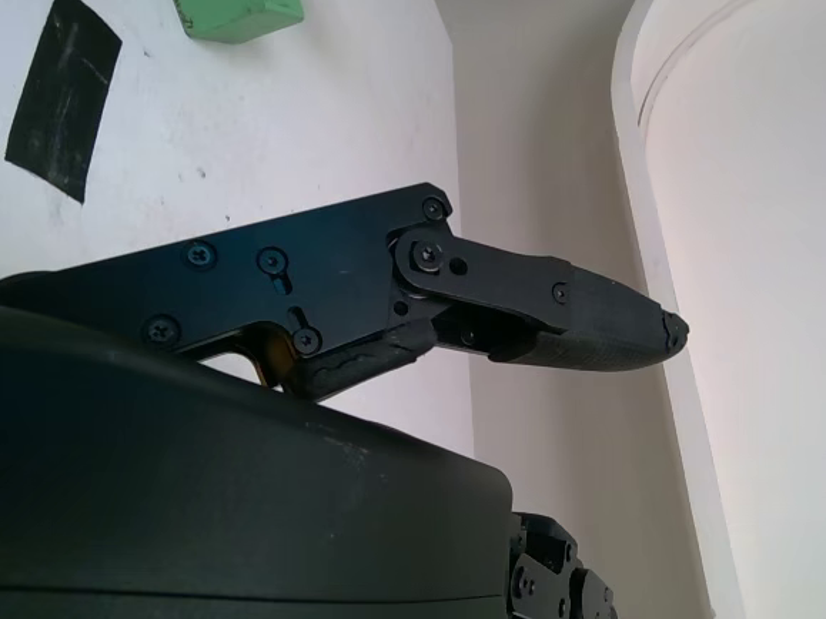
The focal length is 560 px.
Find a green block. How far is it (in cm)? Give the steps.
Position in the image: (236, 14)
Edge pixels: (180, 16), (303, 16)
Size in pixels = 303 - 180 = 123 px
Physical size ~ 6.2 cm
Depth = focal length * physical size / size in pixels = 560 * 6.2 / 123 = 28.2 cm
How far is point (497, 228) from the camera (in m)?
0.925
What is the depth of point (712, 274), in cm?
83.7
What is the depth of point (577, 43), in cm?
102.7
